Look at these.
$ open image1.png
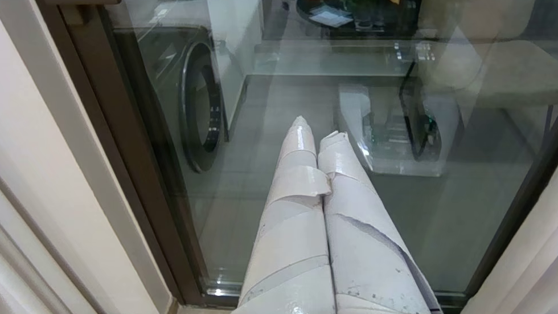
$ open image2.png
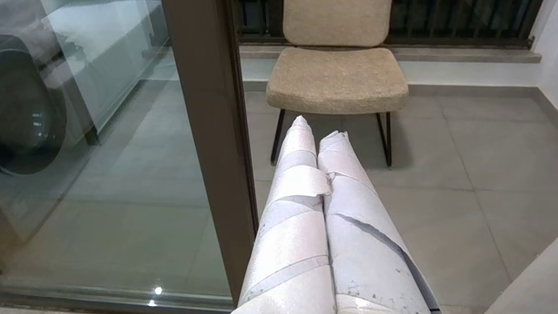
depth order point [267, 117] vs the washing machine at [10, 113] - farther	point [267, 117]
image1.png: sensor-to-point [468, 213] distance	92 cm
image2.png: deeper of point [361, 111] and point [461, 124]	point [461, 124]
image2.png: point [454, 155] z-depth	193 cm
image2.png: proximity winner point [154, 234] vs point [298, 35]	point [154, 234]
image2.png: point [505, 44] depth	223 cm
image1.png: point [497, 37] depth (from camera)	63 cm
